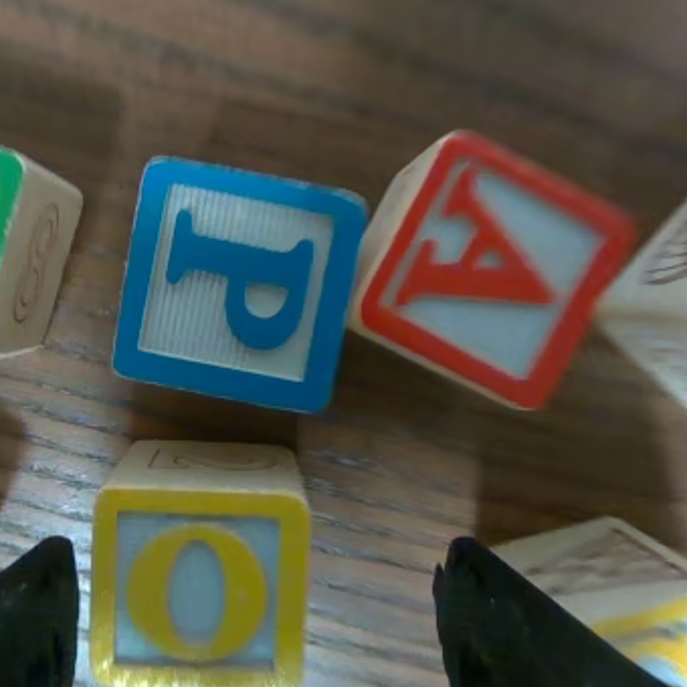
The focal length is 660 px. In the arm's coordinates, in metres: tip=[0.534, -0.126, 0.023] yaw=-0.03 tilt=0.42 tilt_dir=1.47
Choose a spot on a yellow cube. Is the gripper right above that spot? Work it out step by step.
Yellow cube: pixel (201, 538)
Going straight down, the gripper lands at: (246, 576)
Offset right in the picture: about -0.006 m
Offset up in the picture: about 0.007 m
Picture right, in the arm's axes = (cos(yaw), sin(yaw)) = (cos(-0.03), sin(-0.03)) = (1.000, -0.030)
Picture up, in the arm's axes = (-sin(yaw), cos(yaw)) = (0.030, 1.000)
Move = offset right * picture right + offset up * picture up = -0.006 * (1.000, -0.030) + 0.007 * (0.030, 1.000) = (-0.006, 0.007) m
Target = tip + move = (0.534, -0.126) + (-0.006, 0.007) = (0.528, -0.119) m
Distance to move = sqrt((-0.006)^2 + 0.007^2) = 0.009 m
Lined up (within 0.02 m)? 0.009 < 0.02, so yes
